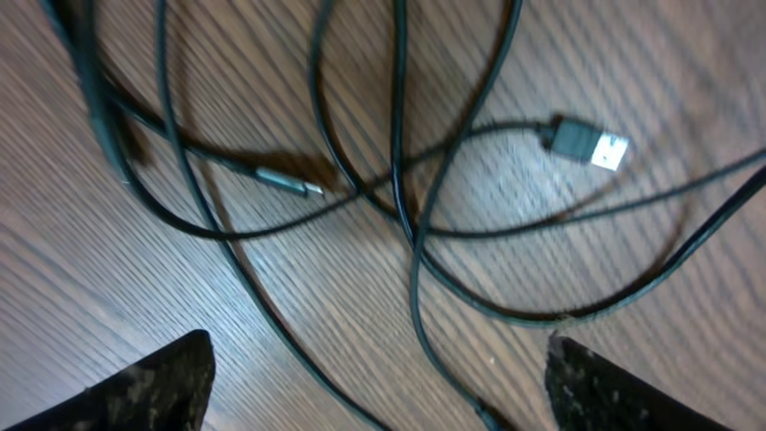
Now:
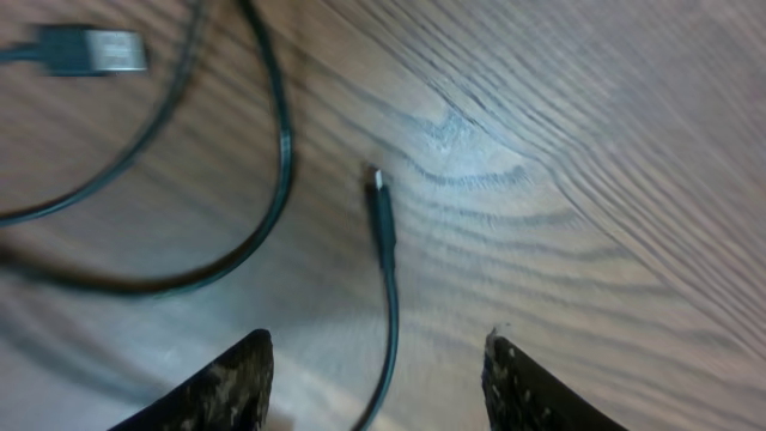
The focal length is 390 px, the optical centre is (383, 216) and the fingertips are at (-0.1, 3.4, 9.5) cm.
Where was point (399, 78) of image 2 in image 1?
out of view
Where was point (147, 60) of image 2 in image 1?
[620, 162]
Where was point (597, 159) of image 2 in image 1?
out of view
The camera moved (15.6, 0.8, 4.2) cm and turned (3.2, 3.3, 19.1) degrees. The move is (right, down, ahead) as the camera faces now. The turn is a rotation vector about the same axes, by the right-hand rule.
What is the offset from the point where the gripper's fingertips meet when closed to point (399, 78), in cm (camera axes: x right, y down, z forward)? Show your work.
In image 1: out of view, so can't triangulate
Depth by eye: about 14.2 cm
Right of the camera = (x - centre x) * depth / focal length = (399 - 383) * 14.2 / 390 = 0.6 cm
Down from the camera = (y - centre y) * depth / focal length = (78 - 216) * 14.2 / 390 = -5.0 cm
Offset = (right, down, depth) - fingertips = (0.6, -5.0, 14.2) - (-0.1, 3.4, 9.5) = (0.7, -8.4, 4.7) cm
Would the fingertips close on that exact spot? no
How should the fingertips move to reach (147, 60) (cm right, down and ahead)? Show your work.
In image 1: (620, 162)
Lens distortion: small
With the camera's turn undone = (620, 162) rotated by (-3.2, -3.3, -19.1) degrees = (563, 117)
Shift in x = 563 - 147 = 416 px
Pixels from centre = 563 - 383 = 180 px
Depth = (focal length * move right - pixels from centre * move ahead) / shift = (390 * 15.6 - 180 * 4.2) / 416 = (6084 - 756) / 416 = 5328 / 416 = 12.8 cm
Right of the camera = (x - centre x) * depth / focal length = (147 - 383) * 12.8 / 390 = -7.7 cm
Down from the camera = (y - centre y) * depth / focal length = (60 - 216) * 12.8 / 390 = -5.1 cm
Offset = (right, down, depth) - fingertips = (-7.7, -5.1, 12.8) - (-0.1, 3.4, 9.5) = (-7.6, -8.5, 3.3) cm
Would the fingertips close on that exact spot? no
